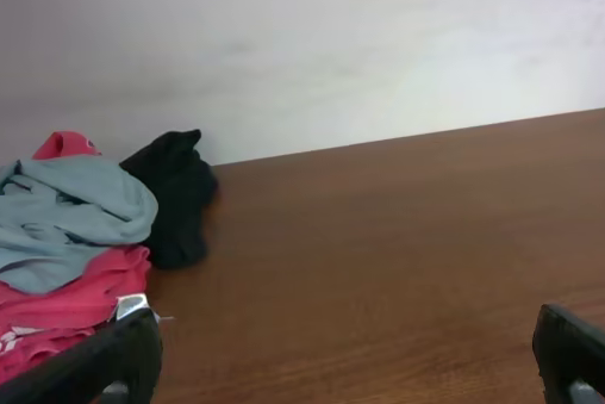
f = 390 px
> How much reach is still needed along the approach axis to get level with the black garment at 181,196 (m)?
Something like 0.336 metres.
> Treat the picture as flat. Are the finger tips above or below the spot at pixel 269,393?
The finger tips appear above the spot at pixel 269,393 in the picture.
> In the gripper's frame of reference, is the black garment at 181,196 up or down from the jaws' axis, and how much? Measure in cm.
It's 13.5 centimetres down in the gripper's frame.
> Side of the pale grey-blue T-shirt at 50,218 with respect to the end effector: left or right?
Left for the pale grey-blue T-shirt at 50,218.
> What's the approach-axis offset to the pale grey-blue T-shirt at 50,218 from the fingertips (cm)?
I'd say 21.0 centimetres.
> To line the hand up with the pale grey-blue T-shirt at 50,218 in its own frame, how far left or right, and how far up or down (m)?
Shift 0.254 metres left and 0.093 metres down.
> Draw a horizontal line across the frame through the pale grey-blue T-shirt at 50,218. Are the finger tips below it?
Yes.
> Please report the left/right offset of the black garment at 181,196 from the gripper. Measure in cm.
19.9 centimetres left, more or less.
